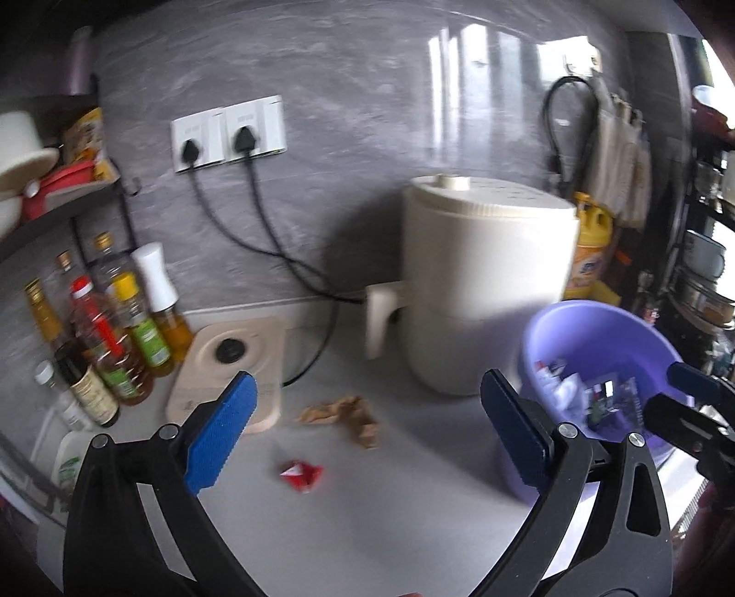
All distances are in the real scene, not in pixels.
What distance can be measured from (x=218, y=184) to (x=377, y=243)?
0.28 meters

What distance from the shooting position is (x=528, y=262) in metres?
0.25

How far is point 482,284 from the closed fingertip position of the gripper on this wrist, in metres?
0.18

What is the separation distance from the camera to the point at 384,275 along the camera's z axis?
49.7 centimetres

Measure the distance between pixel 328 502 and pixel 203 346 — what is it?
0.32 m

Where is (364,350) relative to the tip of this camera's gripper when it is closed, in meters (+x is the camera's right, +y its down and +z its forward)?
(-0.004, 0.053, 0.315)

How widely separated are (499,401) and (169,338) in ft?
1.61

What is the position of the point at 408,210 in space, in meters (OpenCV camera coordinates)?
(0.051, -0.105, 0.334)

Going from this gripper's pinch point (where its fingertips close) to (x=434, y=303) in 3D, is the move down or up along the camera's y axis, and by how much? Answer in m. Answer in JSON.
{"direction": "up", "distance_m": 0.026}

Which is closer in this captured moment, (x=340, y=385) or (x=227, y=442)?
(x=227, y=442)

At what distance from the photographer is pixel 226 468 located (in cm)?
26.1

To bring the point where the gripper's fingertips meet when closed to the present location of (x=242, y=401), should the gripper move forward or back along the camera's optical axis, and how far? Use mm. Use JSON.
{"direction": "back", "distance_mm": 36}

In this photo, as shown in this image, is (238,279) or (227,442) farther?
(238,279)

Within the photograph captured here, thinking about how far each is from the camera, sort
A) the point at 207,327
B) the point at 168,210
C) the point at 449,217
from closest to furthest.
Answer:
1. the point at 449,217
2. the point at 168,210
3. the point at 207,327

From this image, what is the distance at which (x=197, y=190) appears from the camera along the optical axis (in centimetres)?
36.1

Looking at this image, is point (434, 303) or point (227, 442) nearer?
point (227, 442)

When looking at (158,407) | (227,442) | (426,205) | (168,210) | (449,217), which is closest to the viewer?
(227,442)

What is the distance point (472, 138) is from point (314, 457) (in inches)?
20.41

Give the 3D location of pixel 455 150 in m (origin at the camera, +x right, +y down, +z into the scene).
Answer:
(0.145, -0.237, 0.402)

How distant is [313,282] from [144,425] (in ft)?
1.24

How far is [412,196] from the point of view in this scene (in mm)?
313

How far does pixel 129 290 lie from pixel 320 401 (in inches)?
13.05

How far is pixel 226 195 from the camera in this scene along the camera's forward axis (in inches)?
14.83

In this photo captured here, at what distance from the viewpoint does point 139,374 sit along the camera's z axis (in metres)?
0.33

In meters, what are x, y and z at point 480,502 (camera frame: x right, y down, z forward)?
(0.121, 0.220, 0.222)

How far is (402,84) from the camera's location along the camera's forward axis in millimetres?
335

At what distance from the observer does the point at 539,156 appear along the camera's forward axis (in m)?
0.42
